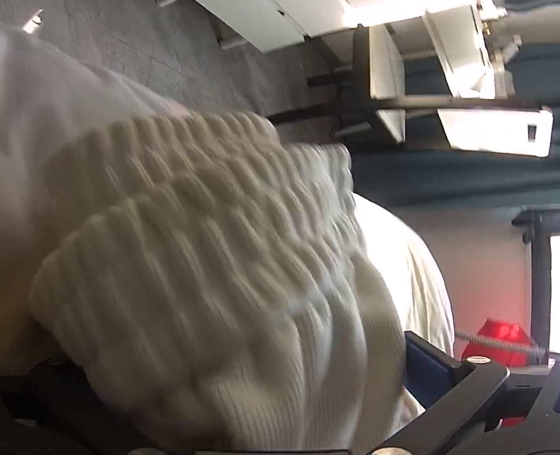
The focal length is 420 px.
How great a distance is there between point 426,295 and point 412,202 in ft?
4.114

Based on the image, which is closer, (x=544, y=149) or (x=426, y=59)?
(x=544, y=149)

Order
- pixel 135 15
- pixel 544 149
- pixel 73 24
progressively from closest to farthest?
pixel 73 24, pixel 135 15, pixel 544 149

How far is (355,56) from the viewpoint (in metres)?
1.264

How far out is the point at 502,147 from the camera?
123.4cm

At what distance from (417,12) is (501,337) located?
109.0 centimetres

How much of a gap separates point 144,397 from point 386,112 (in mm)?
1343

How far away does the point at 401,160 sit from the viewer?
1.763 metres

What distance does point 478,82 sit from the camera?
4.151 feet

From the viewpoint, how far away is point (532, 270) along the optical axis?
5.107 feet

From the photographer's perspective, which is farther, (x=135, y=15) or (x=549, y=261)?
(x=549, y=261)

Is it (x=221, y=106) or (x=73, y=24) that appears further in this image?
(x=221, y=106)

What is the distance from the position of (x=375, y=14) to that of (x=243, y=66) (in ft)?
1.620

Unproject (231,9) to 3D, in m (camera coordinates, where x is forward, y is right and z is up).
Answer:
(0.992, -0.126, 0.576)

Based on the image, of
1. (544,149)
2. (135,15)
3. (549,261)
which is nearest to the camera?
(135,15)

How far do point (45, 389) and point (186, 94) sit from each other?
1093mm

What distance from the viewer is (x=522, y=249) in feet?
5.201

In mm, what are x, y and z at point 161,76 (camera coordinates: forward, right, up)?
(998, -302, 389)

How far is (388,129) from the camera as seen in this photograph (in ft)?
4.448

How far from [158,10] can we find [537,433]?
116.7 cm

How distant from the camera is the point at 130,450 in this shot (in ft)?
0.203

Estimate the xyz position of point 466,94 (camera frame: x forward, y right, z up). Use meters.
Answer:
(1.340, 0.668, 0.476)

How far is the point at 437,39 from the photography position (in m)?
1.078
